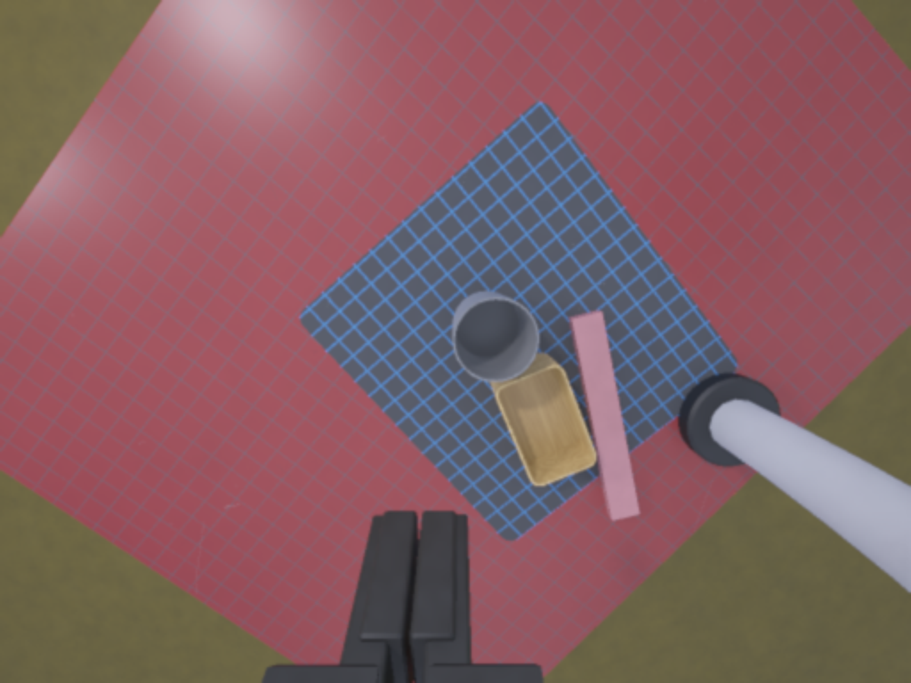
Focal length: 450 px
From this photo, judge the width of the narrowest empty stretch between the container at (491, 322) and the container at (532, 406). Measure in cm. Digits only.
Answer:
1.2
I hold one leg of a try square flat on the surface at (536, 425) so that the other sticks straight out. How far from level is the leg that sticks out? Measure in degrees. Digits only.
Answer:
90
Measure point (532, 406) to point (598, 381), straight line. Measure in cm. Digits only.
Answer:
6.6
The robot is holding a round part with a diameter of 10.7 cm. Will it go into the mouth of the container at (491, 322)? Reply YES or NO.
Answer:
NO
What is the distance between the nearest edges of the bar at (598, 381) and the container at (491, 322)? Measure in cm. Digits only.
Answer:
4.6
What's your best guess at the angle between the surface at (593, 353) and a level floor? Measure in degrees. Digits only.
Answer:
0
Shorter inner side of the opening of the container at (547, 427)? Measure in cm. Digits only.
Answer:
5.8
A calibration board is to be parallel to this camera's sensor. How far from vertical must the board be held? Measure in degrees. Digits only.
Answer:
79
